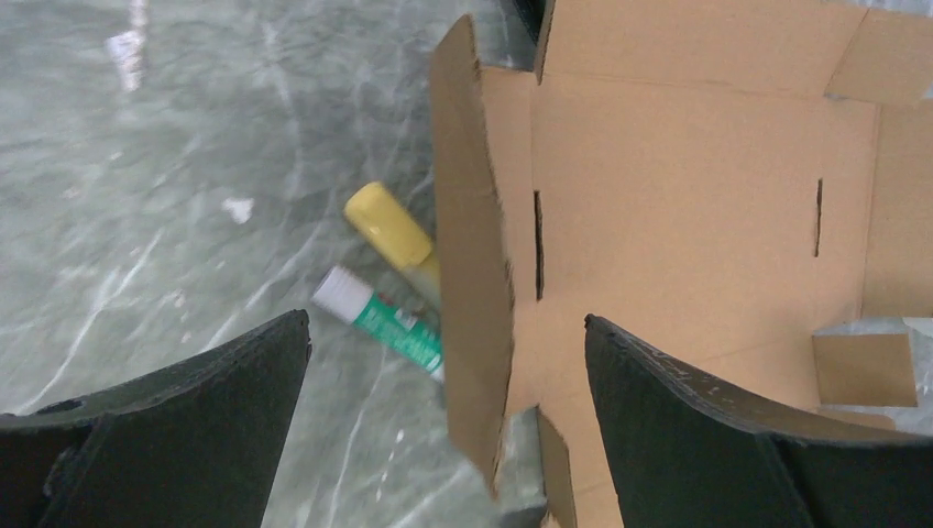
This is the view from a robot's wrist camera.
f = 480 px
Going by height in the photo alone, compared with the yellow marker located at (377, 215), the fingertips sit lower.
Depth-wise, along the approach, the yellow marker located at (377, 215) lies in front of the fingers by 8cm.
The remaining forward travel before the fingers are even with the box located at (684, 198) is 15cm.
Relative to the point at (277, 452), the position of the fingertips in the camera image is higher.
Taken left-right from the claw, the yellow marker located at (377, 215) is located 4cm left.
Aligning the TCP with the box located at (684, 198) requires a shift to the right.
